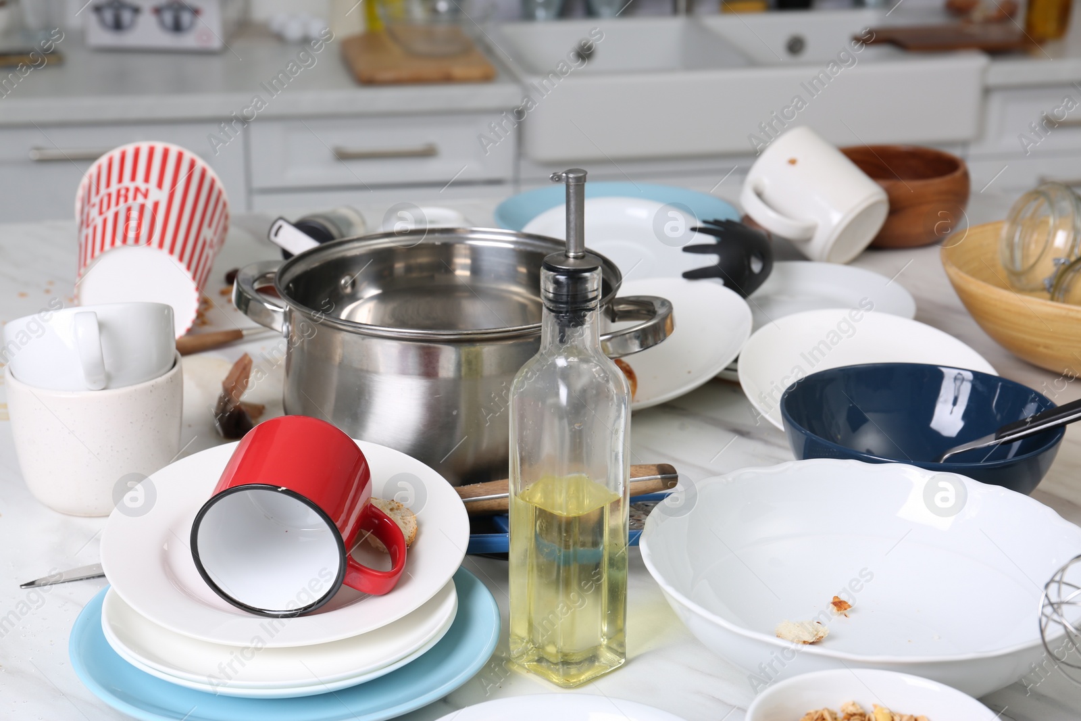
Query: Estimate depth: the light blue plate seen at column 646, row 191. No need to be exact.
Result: The camera is 159 cm from the light blue plate seen at column 646, row 191.
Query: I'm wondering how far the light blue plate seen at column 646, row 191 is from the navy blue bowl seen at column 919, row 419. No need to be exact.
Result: Approximately 56 cm.
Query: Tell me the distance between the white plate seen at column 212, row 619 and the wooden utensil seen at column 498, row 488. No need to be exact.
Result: Approximately 20 cm.
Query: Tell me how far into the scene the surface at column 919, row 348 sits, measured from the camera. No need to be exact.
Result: Maybe 122 cm.
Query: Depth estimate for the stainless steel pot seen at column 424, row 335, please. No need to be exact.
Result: 96 cm, roughly.
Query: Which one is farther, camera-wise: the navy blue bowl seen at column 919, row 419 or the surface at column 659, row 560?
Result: The navy blue bowl seen at column 919, row 419 is farther.
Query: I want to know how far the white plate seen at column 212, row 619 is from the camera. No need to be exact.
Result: Estimated at 86 cm.
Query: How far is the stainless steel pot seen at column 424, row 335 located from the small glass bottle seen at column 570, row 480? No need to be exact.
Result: Around 15 cm, point to point.
